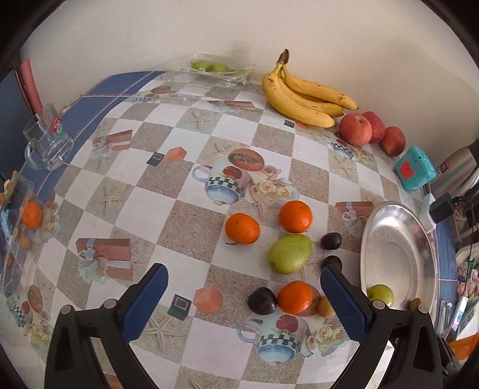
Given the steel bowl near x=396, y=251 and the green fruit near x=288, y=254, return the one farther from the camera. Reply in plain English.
Of the steel bowl near x=396, y=251 and the green fruit near x=288, y=254, the one farther from the camera is the steel bowl.
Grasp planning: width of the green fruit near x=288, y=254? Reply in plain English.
The breadth of the green fruit near x=288, y=254 is about 3.9 centimeters.
